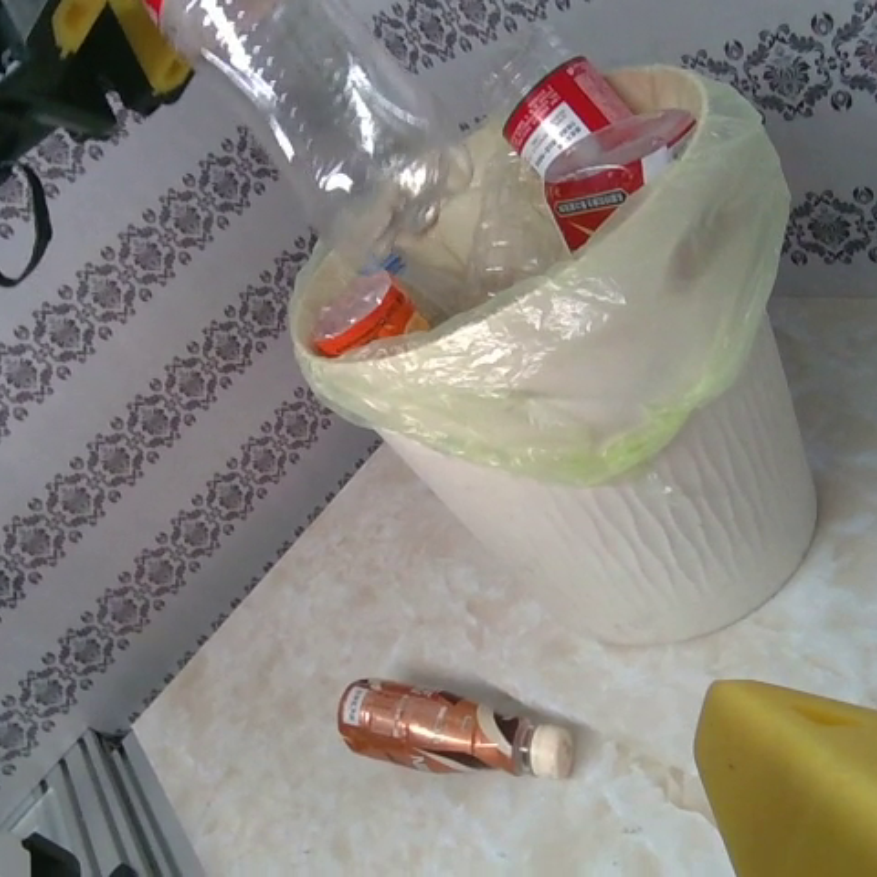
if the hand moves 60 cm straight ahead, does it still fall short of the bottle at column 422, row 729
Nope
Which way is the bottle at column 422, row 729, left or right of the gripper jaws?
right
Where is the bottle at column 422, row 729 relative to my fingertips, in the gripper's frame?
Right 5.7 cm, then down 31.7 cm, then forward 28.9 cm
